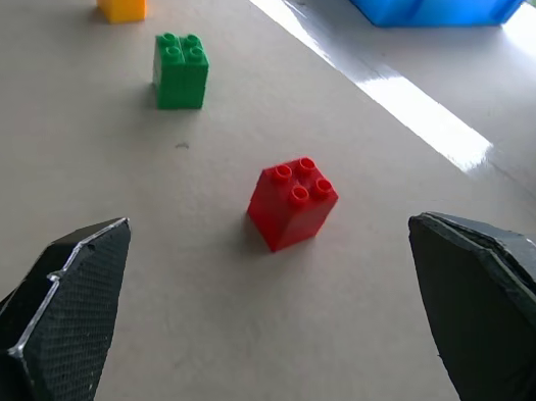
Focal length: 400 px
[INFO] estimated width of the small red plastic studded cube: 5 cm.
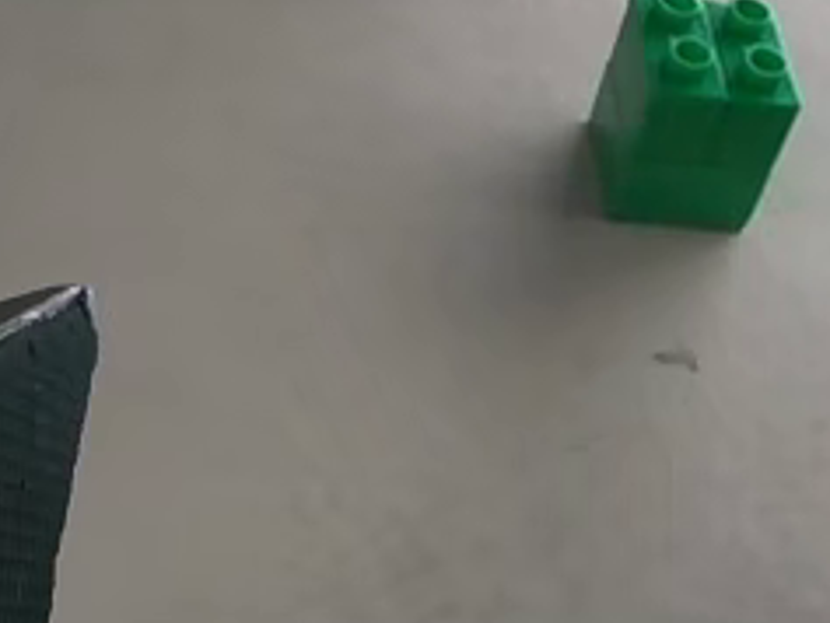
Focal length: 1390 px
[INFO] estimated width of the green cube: 4 cm.
